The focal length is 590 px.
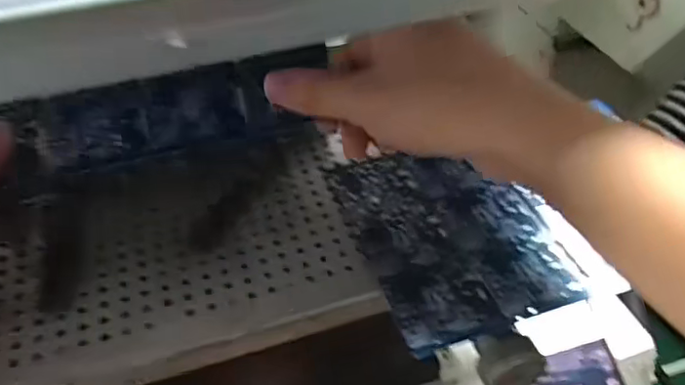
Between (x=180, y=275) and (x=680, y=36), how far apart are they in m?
0.757

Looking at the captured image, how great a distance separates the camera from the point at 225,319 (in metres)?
0.282

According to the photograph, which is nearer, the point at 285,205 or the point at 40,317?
the point at 40,317

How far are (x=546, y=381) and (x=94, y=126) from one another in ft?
1.167

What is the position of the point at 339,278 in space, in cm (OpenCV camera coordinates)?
(-0.2, 4.3, 29.7)

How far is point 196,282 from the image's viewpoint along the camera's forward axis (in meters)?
0.298

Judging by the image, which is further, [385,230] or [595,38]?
[595,38]

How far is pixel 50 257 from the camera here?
0.315 meters

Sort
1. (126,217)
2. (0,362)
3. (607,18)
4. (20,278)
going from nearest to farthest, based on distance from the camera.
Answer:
(0,362), (20,278), (126,217), (607,18)

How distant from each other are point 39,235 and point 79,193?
3.2 cm

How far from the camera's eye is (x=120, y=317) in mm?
285

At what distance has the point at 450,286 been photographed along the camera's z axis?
0.288m

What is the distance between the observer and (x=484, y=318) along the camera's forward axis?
275 millimetres

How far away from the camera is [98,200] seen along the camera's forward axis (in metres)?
0.342

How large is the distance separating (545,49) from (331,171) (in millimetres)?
859

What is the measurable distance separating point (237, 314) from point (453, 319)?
102mm

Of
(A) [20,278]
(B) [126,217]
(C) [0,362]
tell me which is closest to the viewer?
(C) [0,362]

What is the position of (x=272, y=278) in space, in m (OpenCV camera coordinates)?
(-0.035, 0.043, 0.298)

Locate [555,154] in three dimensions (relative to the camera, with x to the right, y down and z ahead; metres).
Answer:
(0.076, -0.013, 0.212)

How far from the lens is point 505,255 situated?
0.301m

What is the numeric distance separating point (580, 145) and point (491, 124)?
0.103 feet

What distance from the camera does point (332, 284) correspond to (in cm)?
29.5

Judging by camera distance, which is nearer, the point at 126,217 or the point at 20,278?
the point at 20,278
